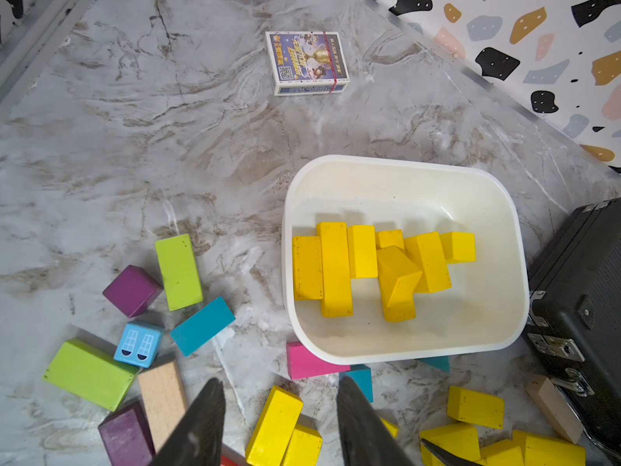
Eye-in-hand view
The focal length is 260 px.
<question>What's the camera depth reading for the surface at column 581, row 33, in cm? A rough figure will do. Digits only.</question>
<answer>36</answer>
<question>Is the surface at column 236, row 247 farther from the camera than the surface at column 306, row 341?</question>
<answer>Yes</answer>
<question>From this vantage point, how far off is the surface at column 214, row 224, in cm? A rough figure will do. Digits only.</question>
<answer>25</answer>
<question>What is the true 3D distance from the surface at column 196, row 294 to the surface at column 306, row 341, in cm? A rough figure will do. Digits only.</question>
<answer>10</answer>
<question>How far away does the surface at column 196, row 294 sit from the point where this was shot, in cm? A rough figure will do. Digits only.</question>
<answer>22</answer>
